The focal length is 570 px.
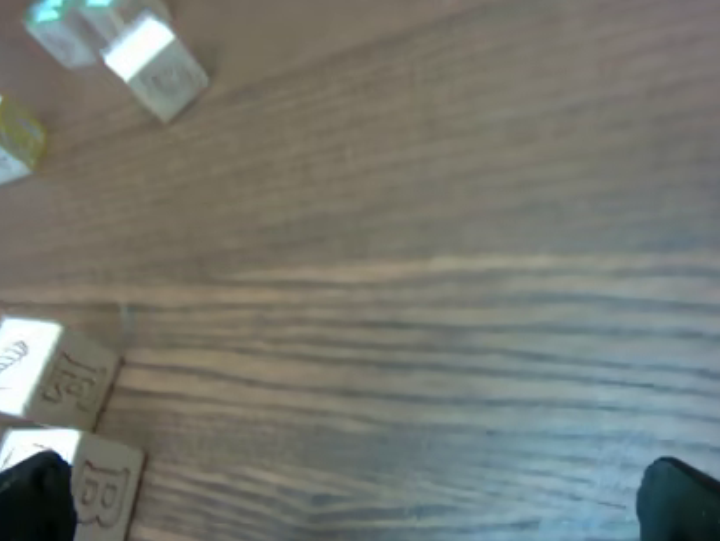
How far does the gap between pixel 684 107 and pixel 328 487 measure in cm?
15.5

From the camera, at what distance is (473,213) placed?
0.598ft

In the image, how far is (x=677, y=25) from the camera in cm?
18.7

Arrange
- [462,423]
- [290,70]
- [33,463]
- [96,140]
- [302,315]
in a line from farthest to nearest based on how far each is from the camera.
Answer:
1. [96,140]
2. [290,70]
3. [302,315]
4. [462,423]
5. [33,463]

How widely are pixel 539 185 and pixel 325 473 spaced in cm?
10.9

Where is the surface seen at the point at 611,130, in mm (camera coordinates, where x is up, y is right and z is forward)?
(44, 80, 178)

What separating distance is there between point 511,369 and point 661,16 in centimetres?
13.6

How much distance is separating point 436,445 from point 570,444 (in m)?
0.03

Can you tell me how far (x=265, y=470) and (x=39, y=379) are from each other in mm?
79

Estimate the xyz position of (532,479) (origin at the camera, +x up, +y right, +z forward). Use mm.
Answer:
(-51, 43, 137)

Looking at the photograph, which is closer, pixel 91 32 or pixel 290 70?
pixel 290 70

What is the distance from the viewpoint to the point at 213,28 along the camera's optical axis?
0.30 m

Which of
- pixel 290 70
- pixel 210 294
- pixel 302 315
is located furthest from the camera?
pixel 290 70

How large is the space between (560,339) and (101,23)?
29.4 centimetres

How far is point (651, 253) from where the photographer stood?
15.3 cm

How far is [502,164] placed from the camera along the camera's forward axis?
0.19 m

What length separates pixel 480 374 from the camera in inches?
6.12

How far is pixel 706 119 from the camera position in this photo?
166 millimetres

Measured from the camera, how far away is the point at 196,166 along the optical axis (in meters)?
0.25

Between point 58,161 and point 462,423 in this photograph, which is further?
point 58,161

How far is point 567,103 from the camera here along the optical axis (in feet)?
0.62

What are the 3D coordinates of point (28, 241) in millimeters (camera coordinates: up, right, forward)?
(14, -158, 272)

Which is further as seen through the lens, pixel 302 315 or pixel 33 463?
pixel 302 315
